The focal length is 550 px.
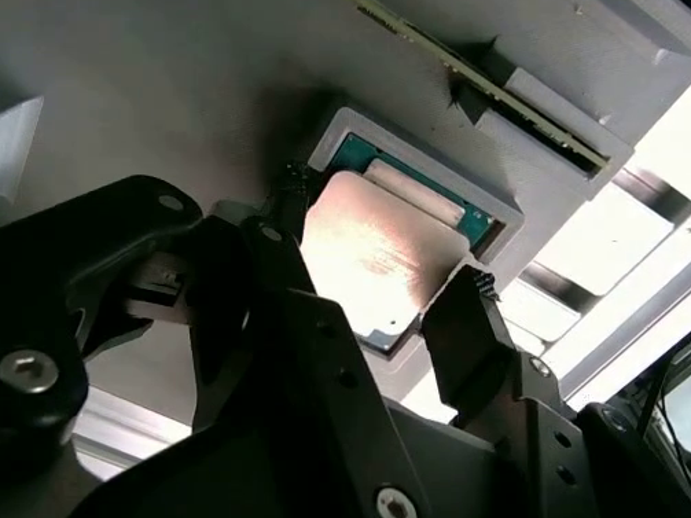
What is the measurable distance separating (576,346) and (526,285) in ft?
0.114

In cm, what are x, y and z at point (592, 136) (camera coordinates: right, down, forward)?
(5.5, -2.7, 12.2)

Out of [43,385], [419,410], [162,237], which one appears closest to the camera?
[43,385]

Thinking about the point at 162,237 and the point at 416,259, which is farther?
the point at 416,259

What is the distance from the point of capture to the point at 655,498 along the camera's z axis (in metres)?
0.089

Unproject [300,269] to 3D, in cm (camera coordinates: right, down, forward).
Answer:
(-0.9, 0.2, 10.5)

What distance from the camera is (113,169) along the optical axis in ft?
0.500

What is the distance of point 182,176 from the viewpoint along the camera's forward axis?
0.503 feet

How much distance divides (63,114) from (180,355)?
3.34 inches

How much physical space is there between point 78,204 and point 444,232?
0.290 feet

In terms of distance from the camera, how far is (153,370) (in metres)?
0.190

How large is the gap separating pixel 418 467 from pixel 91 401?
170 millimetres

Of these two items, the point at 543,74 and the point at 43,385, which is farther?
the point at 543,74

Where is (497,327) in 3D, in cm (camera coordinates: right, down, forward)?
(3.6, 1.6, 12.8)

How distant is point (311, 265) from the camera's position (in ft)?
0.477

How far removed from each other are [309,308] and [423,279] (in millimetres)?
65

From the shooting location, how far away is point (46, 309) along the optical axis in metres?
0.072

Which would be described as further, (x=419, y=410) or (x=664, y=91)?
(x=419, y=410)

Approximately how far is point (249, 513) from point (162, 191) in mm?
67

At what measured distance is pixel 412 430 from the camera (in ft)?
0.276

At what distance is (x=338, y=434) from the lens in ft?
0.225

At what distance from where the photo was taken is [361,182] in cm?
13.7

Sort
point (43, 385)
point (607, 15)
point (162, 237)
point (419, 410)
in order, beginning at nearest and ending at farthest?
point (43, 385)
point (162, 237)
point (607, 15)
point (419, 410)
